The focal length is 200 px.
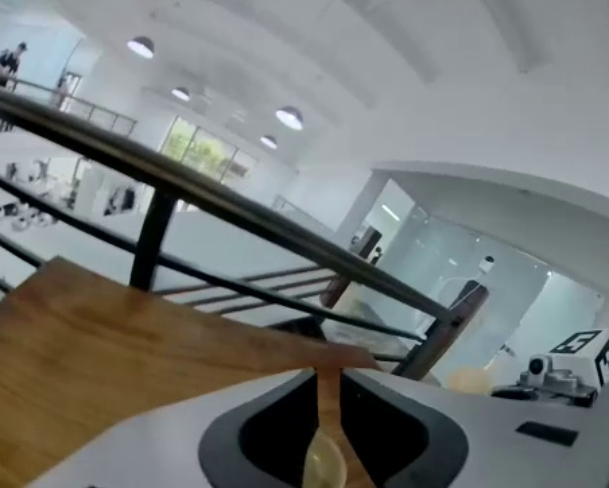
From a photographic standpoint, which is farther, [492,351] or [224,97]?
[224,97]

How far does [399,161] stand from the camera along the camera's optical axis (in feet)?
7.79

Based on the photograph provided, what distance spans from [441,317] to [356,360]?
720mm

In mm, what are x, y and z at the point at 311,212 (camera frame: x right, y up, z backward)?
(156, 697, -4456)

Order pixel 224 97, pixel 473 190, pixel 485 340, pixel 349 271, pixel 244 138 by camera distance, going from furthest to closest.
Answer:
pixel 244 138 > pixel 224 97 > pixel 473 190 > pixel 485 340 > pixel 349 271

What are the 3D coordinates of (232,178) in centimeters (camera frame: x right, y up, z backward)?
(-233.5, 213.1, -643.6)

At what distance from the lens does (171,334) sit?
1.176ft

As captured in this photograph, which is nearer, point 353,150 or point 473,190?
point 473,190

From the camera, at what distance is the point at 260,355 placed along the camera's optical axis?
1.439 ft

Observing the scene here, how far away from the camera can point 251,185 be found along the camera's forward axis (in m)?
6.58

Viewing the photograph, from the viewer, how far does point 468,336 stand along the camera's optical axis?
233.8 centimetres

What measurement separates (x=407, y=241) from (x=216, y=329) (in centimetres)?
425.2

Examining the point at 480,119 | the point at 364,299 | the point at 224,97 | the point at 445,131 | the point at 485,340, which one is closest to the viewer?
the point at 480,119

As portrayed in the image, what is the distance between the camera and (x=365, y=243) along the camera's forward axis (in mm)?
2321

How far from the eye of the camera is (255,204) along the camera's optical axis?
51.3 centimetres

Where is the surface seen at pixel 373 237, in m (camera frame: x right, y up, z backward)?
(0.820, 0.082, -2.333)

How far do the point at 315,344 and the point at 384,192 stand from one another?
3794mm

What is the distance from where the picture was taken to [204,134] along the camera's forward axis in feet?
19.00

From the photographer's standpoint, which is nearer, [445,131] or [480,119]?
[480,119]

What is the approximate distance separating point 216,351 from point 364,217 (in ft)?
11.11

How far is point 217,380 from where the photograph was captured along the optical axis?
31.9cm

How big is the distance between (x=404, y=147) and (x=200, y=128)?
19.893 feet

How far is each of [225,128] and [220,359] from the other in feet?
23.35
